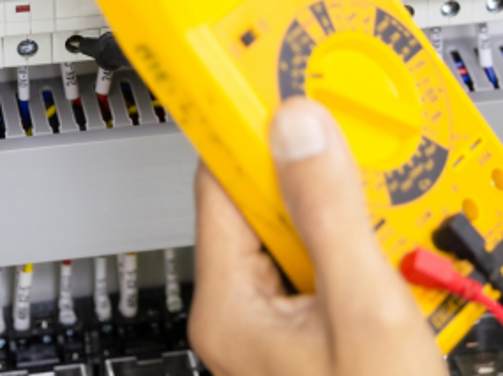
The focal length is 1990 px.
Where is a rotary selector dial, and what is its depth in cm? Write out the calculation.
Pixel: (373, 92)
Opposite edges: (315, 4), (433, 184)
Size in pixels = √((433 − 315)² + (184 − 4)²) = 215 px
True size ≈ 5.8 cm
Distance from the camera = focal length × true size / size in pixels = 1990 × 5.8 / 215 = 53.7 cm
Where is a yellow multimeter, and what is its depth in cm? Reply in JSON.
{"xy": [299, 30], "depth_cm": 51.9}
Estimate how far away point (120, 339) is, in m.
0.717
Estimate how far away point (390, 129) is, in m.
0.537
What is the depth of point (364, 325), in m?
0.472
